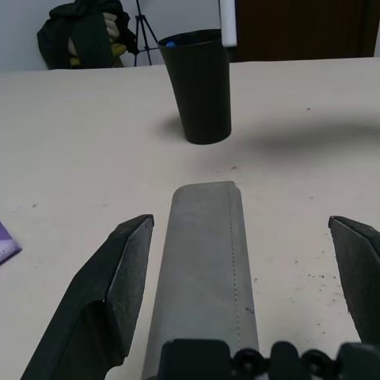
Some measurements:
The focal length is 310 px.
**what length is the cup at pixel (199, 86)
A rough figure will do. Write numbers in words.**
thirteen centimetres

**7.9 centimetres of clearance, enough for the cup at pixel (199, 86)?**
yes

